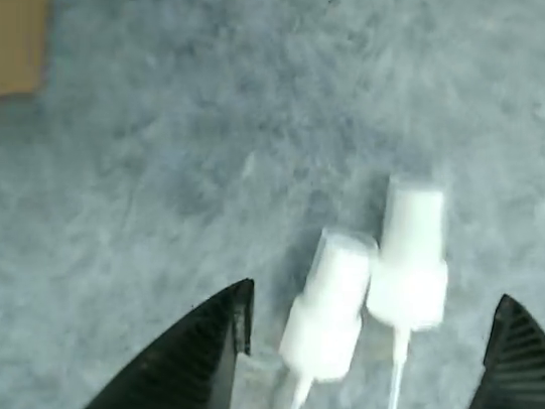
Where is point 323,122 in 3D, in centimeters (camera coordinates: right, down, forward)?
(1.6, -2.5, 13.8)

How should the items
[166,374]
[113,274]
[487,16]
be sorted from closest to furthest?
[166,374] < [487,16] < [113,274]

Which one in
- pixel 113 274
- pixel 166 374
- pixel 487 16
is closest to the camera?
pixel 166 374

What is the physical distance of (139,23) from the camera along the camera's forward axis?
0.436 ft

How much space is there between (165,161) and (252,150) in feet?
0.088

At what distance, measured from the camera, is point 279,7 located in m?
0.131

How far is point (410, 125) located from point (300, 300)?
65mm

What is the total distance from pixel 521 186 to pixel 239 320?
0.098 m

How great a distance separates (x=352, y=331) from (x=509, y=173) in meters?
0.071

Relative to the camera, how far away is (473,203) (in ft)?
0.469

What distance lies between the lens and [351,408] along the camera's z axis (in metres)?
0.165

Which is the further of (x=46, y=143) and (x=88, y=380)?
(x=88, y=380)

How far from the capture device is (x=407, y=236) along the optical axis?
0.436 feet

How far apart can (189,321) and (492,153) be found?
0.103 metres

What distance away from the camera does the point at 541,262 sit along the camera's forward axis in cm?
14.8

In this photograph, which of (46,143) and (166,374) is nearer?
(166,374)

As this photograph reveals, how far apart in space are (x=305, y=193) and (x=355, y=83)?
0.037 metres

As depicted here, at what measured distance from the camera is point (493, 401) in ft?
0.265

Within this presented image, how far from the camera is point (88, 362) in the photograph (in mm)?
161

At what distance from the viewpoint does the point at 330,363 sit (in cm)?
14.0

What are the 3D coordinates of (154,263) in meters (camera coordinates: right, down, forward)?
(-0.038, 0.019, 0.151)

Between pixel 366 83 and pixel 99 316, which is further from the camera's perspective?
pixel 99 316

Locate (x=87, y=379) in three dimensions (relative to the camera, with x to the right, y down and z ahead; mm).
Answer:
(-65, 61, 163)
